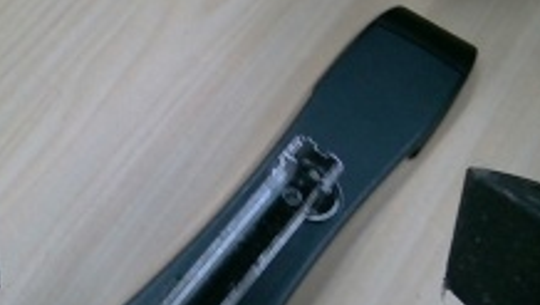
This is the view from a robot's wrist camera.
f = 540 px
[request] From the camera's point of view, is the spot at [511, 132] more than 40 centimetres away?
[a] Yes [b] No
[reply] b
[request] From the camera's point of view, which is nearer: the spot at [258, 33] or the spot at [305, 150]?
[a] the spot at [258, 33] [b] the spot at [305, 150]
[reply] b
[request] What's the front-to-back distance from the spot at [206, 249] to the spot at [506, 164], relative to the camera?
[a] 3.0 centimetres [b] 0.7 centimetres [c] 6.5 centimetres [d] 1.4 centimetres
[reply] c
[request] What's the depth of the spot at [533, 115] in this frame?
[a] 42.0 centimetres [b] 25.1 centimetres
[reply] b
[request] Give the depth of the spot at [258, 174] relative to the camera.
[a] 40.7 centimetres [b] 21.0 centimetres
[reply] b
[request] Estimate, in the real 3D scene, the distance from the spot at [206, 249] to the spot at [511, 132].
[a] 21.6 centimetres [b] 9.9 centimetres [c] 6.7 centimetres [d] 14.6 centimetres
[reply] d
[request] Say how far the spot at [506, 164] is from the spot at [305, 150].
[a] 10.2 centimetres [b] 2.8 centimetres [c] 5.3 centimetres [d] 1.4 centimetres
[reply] a
